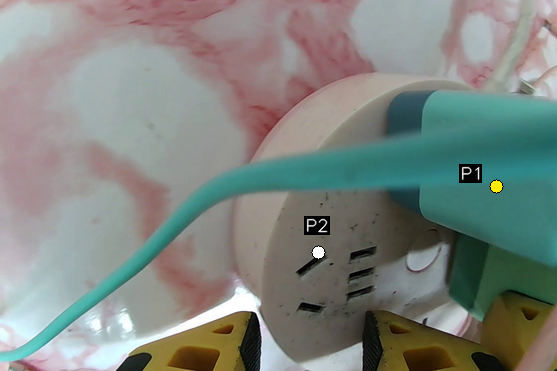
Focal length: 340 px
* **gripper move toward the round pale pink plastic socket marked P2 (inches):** right by 0.3, up by 1.1, back by 0.0
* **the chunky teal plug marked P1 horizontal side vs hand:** right
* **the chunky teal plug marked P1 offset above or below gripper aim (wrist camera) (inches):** up by 2.0
